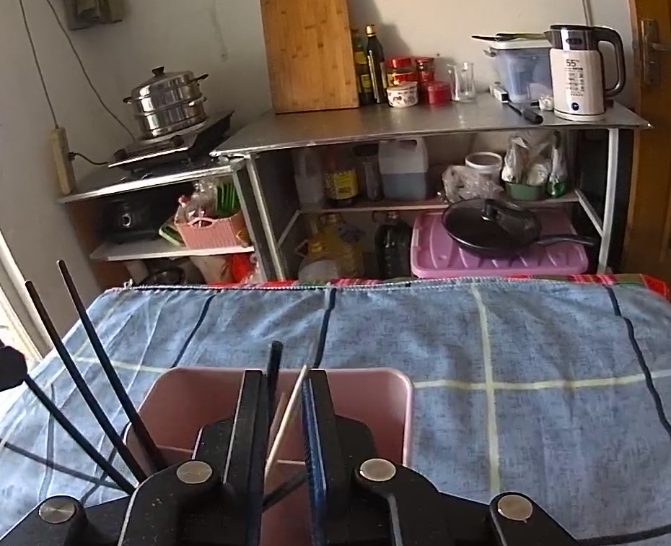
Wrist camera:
### If you measured straight from the surface at 401,61 to the blue checked cloth at 535,366 with a ruler, what would you get (m)? No need to be exact. Leave out the unit.
1.2

### If you measured straight from the surface at 406,19 to the surface at 160,36 with a ruler, what would you get (m)? No need to be exact. Leave out the unit.
0.9

### If you measured straight from the surface at 111,484 to the surface at 421,18 with a ruler, what would you get (m)? No need to be exact. Leave out the unit.
1.5

### If you measured straight from the surface at 493,447 to the surface at 481,212 with a ruler, what would you get (m)? No need to be exact. Leave out the unit.
1.1

### Is the surface at 481,212 more in the foreground than the blue checked cloth at 535,366? Answer yes or no.
No

### Which one is more in the foreground, the surface at 401,61 or the surface at 493,447?
surface at 493,447

